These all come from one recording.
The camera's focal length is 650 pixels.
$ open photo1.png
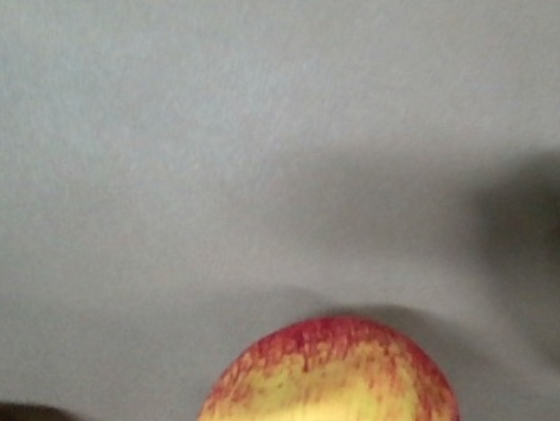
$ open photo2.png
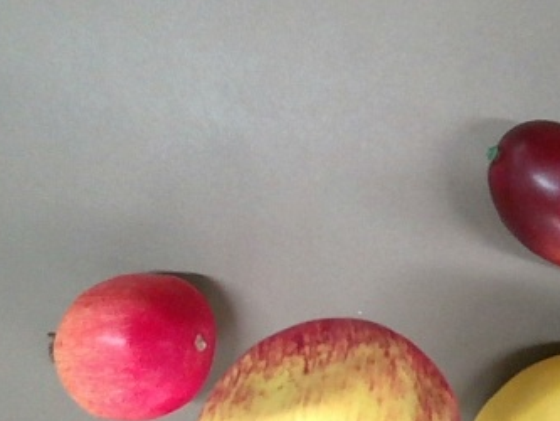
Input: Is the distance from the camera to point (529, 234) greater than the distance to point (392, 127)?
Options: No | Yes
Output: No
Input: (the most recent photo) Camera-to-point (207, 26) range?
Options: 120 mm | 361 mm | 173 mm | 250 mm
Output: 361 mm
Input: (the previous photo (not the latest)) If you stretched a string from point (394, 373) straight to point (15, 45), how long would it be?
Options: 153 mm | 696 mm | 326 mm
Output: 153 mm
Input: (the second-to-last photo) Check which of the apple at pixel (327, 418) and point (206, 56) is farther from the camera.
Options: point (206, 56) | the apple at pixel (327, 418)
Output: point (206, 56)
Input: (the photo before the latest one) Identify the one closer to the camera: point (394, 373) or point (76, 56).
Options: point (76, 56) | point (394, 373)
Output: point (394, 373)
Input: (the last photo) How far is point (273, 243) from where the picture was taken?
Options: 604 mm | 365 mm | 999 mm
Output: 365 mm
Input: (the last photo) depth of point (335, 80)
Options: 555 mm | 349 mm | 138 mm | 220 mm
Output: 349 mm
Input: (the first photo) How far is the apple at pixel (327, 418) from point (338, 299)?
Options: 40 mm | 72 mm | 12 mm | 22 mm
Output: 72 mm
